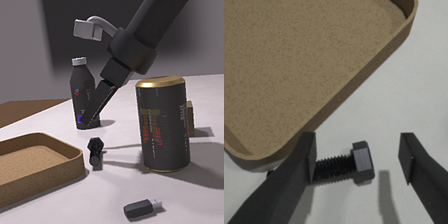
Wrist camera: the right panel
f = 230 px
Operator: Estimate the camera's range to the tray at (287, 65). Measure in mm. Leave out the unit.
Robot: 208
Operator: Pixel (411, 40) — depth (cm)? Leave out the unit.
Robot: 20
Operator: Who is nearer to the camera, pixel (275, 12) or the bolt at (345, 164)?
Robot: bolt at (345, 164)
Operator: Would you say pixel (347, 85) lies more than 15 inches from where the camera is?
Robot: no
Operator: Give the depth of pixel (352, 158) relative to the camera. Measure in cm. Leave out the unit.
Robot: 17
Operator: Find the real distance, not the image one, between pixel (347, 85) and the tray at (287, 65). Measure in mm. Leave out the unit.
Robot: 67
